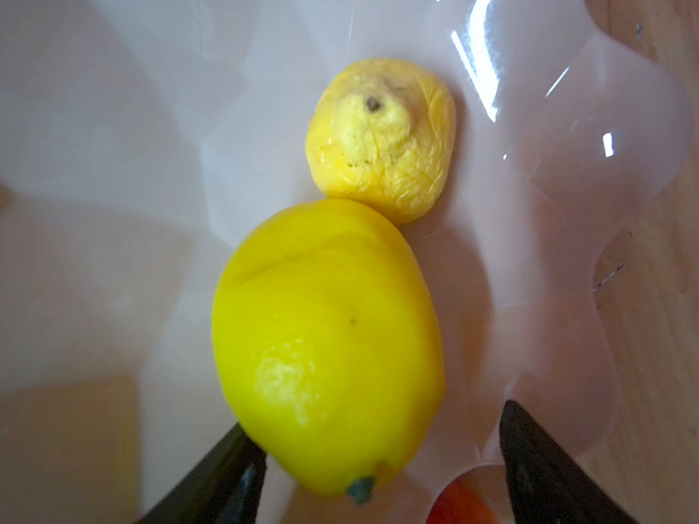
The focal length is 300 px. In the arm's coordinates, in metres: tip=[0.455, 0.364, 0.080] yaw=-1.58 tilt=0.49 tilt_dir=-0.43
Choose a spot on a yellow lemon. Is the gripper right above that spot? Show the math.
Yellow lemon: pixel (381, 132)
Spot straight below the gripper: (388, 419)
Gap right in the picture: about -0.001 m
Gap up in the picture: about 0.087 m
Picture right, in the arm's axes = (cos(yaw), sin(yaw)) = (cos(-1.58), sin(-1.58)) = (-0.009, -1.000)
Picture up, in the arm's axes = (-sin(yaw), cos(yaw)) = (1.000, -0.009)
Move = gap right * picture right + gap up * picture up = -0.001 * (-0.009, -1.000) + 0.087 * (1.000, -0.009) = (0.087, 0.000) m
Target = tip + move = (0.455, 0.364) + (0.087, 0.000) = (0.542, 0.364) m
Length of the move = sqrt(0.087^2 + 0.000^2) = 0.087 m
Lined up (within 0.02 m)? 0.087 >= 0.02, so no
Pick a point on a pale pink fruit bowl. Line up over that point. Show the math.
Pale pink fruit bowl: pixel (141, 96)
Spot straight below the gripper: (388, 419)
Gap right in the picture: about -0.089 m
Gap up in the picture: about 0.103 m
Picture right, in the arm's axes = (cos(yaw), sin(yaw)) = (cos(-1.58), sin(-1.58)) = (-0.009, -1.000)
Picture up, in the arm's axes = (-sin(yaw), cos(yaw)) = (1.000, -0.009)
Move = gap right * picture right + gap up * picture up = -0.089 * (-0.009, -1.000) + 0.103 * (1.000, -0.009) = (0.104, 0.088) m
Target = tip + move = (0.455, 0.364) + (0.104, 0.088) = (0.559, 0.452) m
Length of the move = sqrt(0.104^2 + 0.088^2) = 0.136 m
Lined up already (within 0.02 m)? 0.136 >= 0.02, so no
